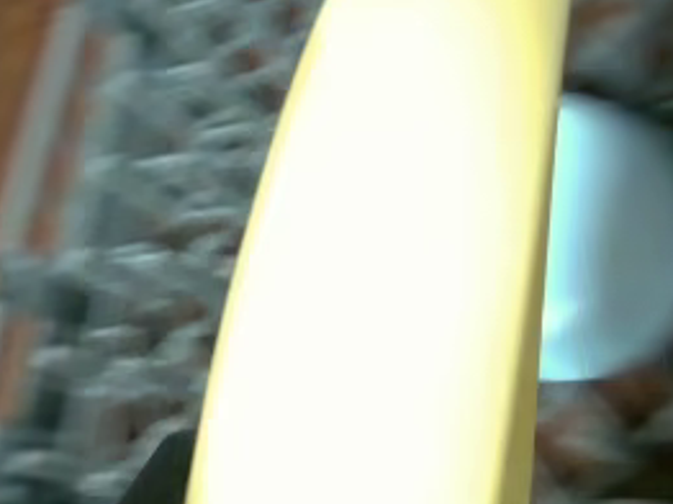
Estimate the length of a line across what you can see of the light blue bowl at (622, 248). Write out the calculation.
Real size ≈ 9.6 cm
Edges: (617, 372), (637, 118)
Size in the image = √((637 − 617)² + (372 − 118)²) = 255 px
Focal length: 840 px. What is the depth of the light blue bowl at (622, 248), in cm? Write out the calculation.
Depth = focal length × real size / size in the image = 840 × 9.6 / 255 = 31.6 cm
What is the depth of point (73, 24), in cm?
52.3
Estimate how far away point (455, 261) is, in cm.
6.9
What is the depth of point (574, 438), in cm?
35.9
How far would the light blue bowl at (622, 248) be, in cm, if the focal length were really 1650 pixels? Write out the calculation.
Depth = focal length × real size / size in the image = 1650 × 9.6 / 255 = 62.1 cm
